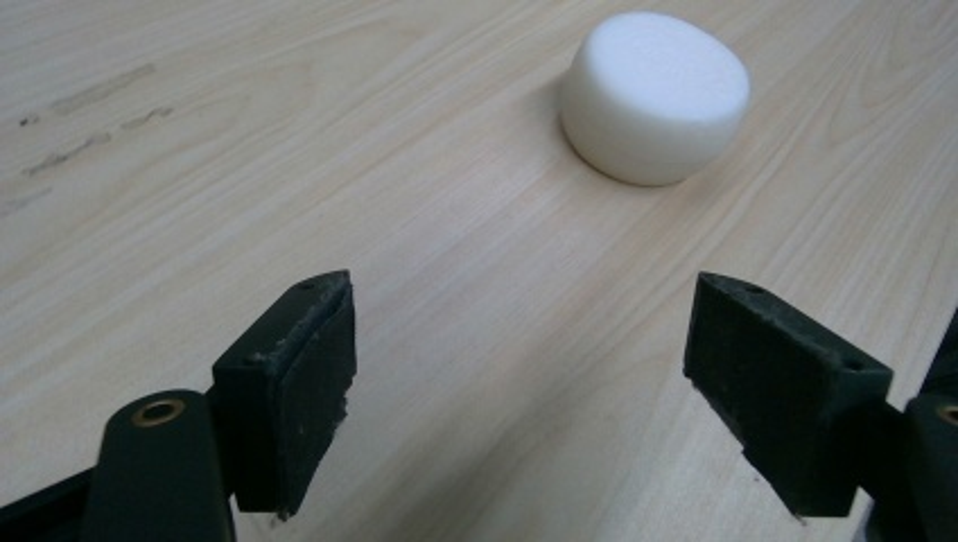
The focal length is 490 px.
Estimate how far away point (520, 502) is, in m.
0.134
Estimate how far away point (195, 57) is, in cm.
20.4
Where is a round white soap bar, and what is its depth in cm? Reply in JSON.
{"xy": [654, 98], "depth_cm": 16.6}
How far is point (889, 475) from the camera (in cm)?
6.2
